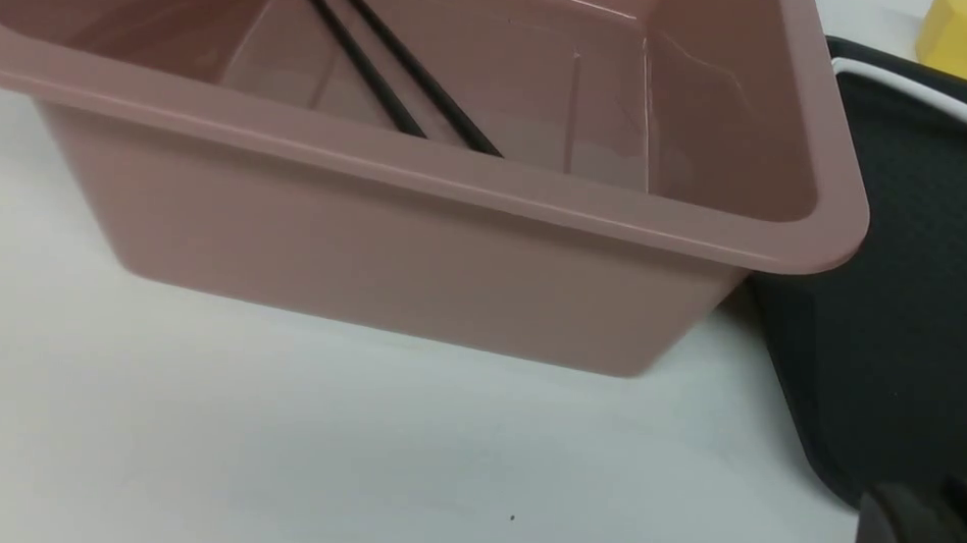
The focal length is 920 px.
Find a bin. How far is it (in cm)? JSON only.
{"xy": [428, 174], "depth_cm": 20.1}
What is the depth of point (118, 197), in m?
0.236
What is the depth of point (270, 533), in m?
0.231
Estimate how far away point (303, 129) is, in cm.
19.9
